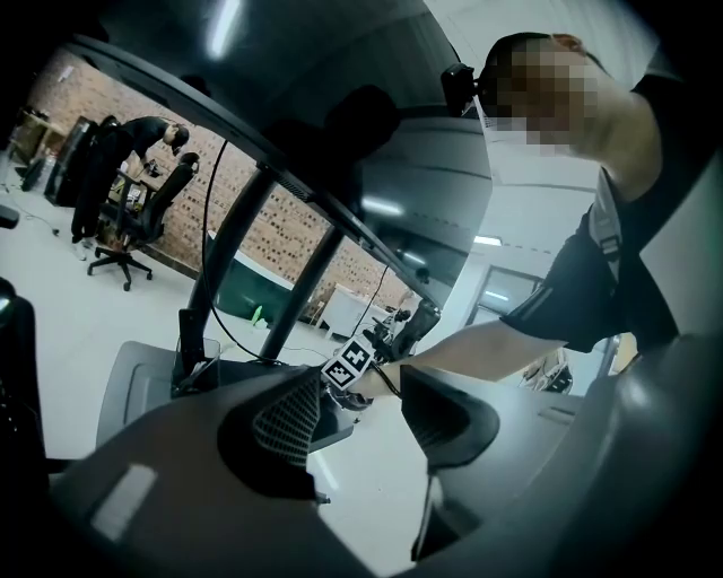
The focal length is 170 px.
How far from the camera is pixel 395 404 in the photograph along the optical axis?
1.636 meters

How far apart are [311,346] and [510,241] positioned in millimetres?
3731

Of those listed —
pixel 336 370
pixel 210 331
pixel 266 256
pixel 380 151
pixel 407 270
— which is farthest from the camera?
pixel 266 256

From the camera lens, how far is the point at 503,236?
8.246ft

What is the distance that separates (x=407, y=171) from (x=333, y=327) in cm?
270.7

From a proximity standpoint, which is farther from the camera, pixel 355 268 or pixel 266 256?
pixel 355 268

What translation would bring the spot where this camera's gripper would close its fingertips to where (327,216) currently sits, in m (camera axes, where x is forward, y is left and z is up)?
(0.140, 0.064, 0.162)

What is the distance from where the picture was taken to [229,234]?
0.253 m

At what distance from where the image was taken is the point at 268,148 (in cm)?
14.5

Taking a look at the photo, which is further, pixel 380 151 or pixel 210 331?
pixel 210 331

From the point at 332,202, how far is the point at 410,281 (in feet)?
1.025

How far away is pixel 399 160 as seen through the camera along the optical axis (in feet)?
0.877

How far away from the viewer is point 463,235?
589mm

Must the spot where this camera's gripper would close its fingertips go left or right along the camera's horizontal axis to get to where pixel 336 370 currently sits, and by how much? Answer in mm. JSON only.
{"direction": "left", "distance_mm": 62}

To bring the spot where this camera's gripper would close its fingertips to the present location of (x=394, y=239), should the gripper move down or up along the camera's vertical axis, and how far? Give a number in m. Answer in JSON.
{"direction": "up", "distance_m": 0.148}

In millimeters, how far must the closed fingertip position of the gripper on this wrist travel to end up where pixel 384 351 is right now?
1686

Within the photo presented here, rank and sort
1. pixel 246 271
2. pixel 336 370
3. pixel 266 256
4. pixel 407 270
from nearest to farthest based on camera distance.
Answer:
pixel 336 370
pixel 407 270
pixel 246 271
pixel 266 256

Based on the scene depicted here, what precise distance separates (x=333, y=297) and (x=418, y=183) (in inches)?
101.51

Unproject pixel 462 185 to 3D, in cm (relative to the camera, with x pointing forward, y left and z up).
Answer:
(45.7, -31.9, 32.4)

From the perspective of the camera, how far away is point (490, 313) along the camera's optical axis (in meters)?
2.899

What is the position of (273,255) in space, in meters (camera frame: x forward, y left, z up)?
(2.153, 1.216, 0.418)

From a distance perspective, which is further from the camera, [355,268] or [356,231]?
[355,268]

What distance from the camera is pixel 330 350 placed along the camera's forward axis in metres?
2.217

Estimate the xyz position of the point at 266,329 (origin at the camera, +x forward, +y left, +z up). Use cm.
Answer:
(174.5, 109.6, -48.4)

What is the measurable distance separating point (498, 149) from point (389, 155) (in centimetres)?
180.8

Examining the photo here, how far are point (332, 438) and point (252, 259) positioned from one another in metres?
2.324

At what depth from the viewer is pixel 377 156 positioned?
0.778 feet
